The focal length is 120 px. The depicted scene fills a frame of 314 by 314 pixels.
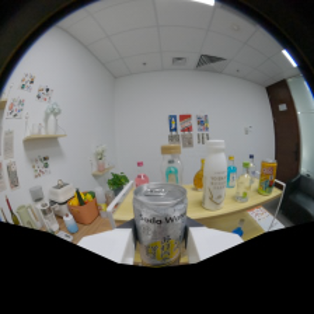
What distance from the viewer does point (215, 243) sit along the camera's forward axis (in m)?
0.064

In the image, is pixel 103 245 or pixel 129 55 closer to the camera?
pixel 103 245

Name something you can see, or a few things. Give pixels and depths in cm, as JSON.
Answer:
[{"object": "white bottle", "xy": [215, 175], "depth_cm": 21.5}, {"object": "silver soda can", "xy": [160, 223], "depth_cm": 9.0}, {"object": "long table", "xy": [232, 209], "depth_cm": 21.3}]

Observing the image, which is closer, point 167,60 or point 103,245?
point 103,245

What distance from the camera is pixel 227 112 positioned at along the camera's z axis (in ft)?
6.083

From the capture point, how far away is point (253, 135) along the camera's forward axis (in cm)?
185.8

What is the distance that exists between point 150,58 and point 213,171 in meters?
1.984

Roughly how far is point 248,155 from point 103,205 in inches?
98.71

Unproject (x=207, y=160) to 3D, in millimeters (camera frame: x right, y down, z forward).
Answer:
(100, 5, 226)

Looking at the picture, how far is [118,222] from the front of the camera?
0.742ft

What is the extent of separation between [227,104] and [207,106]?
1.403 ft

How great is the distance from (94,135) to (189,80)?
182.1 centimetres

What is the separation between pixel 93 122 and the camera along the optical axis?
1.357 meters

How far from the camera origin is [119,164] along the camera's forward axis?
2127 mm

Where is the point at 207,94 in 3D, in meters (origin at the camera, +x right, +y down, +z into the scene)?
(0.911, -1.130, 1.839)

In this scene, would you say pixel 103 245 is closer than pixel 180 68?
Yes

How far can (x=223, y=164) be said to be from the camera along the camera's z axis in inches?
8.37

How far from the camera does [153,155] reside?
205.3 centimetres
